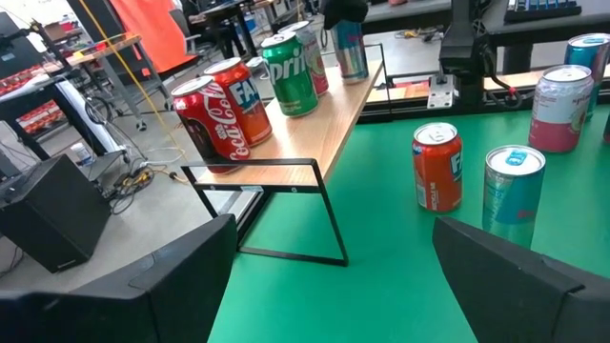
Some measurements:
Along the gripper frame's vertical axis, how far is the green soda can at column 282, row 48 from where the gripper points (m)? Answer: up 0.075
Along the gripper frame's vertical axis, how far is the red cola can at column 202, row 103 from where the gripper points (m)? Answer: up 0.010
how far left or right do the fingers have to go to be in line with the green soda can at column 282, row 48
Report lengths in m. Answer: left 0.048
Say whether the arm needs to shift left or right to align with the red cola can at column 202, row 103. Answer: left
